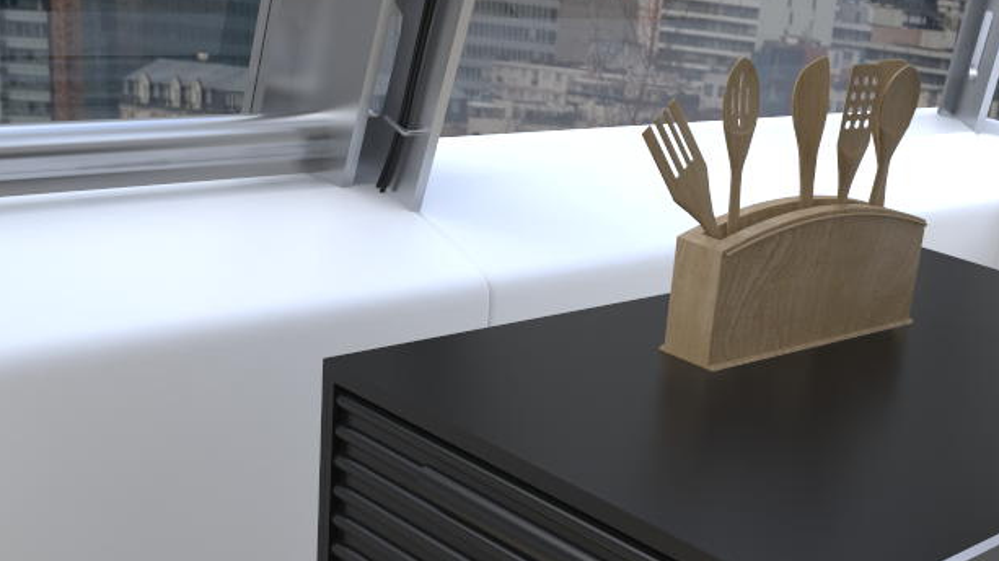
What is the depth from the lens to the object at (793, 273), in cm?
157.4
